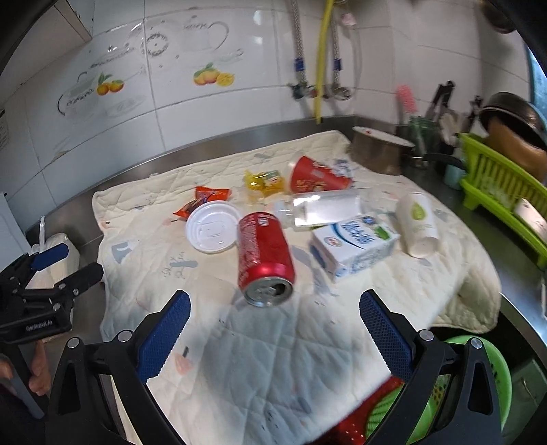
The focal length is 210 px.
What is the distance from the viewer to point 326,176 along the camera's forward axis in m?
0.357

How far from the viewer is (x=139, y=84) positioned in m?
0.299

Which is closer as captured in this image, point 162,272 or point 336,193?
point 162,272

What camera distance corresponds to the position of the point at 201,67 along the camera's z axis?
1.147 ft

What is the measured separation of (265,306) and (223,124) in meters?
0.435

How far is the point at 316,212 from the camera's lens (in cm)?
32.4

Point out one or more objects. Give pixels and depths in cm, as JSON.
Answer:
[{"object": "milk carton", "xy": [356, 246], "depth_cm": 23.9}, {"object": "quilted mat", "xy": [274, 349], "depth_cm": 19.4}, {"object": "red can", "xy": [265, 253], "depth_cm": 21.7}, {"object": "white lid", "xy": [213, 231], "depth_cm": 33.1}]

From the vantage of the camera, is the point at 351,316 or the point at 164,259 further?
the point at 164,259

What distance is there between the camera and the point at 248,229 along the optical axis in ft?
0.824

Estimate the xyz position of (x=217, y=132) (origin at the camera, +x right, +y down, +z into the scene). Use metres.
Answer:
(-0.137, -0.247, 0.467)

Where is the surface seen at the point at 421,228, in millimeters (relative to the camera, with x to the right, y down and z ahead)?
(210, -6, 242)

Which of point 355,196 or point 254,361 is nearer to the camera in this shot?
point 254,361

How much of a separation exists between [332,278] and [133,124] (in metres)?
0.492

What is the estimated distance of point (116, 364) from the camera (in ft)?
0.151

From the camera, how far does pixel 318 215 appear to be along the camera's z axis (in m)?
0.326

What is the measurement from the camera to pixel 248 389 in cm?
16.0

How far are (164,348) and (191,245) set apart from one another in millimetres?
268

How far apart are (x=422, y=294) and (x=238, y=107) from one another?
1.775 ft
